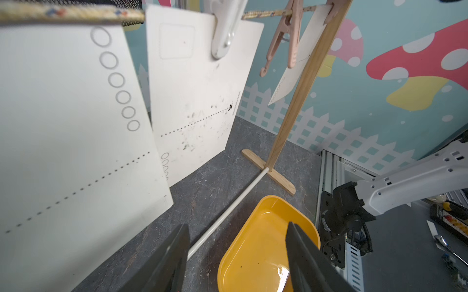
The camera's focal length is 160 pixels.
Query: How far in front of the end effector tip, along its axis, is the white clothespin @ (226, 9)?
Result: Close to 69mm.
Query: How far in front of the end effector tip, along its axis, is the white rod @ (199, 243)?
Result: Close to 171mm.
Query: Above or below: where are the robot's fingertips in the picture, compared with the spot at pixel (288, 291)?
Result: In the picture, the robot's fingertips are above the spot at pixel (288, 291).
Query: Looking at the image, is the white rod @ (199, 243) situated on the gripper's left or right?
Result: Pretty sure it's left.
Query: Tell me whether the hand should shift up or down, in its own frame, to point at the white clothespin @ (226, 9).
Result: Move up.
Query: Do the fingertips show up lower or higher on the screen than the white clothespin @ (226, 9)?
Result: The fingertips are lower in the picture.
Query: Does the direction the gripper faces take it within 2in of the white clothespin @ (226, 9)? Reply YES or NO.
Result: NO
